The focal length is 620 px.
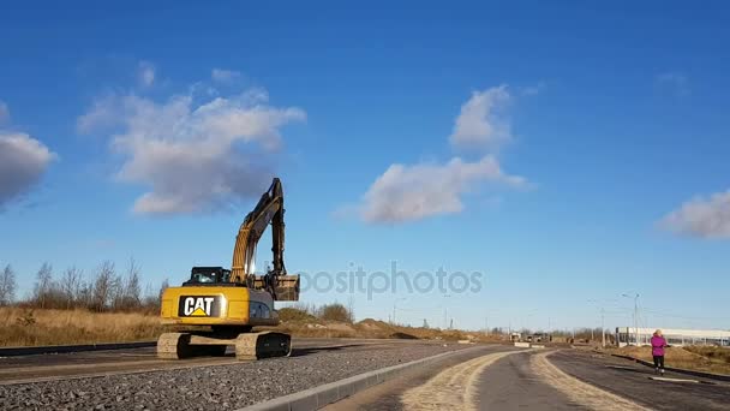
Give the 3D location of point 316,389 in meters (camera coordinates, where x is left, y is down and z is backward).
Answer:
(0.87, 3.28, -11.04)

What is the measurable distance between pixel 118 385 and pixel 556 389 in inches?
394

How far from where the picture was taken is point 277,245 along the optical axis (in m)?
26.4

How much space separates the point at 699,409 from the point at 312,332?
6233 centimetres

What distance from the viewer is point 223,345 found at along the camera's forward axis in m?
22.9

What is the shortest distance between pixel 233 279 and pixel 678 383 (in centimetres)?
1523

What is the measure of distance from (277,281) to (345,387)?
43.7 ft

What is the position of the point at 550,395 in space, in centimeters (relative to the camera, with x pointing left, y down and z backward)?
(-400, 410, -1335)

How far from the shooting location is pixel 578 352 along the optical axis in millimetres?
56938

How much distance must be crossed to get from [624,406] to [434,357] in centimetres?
1628

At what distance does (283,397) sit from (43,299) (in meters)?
67.6

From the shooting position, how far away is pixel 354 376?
14.6 metres

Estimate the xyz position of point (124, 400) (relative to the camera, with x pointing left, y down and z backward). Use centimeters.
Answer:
(329, 266, -846)

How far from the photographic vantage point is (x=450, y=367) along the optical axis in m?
24.0

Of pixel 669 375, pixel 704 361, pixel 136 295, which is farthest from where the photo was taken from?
pixel 136 295

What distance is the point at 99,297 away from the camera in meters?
70.6

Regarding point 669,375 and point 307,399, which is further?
point 669,375

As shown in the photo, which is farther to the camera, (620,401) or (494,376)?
(494,376)

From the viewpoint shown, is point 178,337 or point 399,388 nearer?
point 399,388

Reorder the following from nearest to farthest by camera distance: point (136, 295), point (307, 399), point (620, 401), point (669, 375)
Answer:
point (307, 399) → point (620, 401) → point (669, 375) → point (136, 295)

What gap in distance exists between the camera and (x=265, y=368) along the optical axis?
16156 millimetres

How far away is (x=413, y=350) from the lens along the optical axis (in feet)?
121

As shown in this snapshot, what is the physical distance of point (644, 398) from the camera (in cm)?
1362
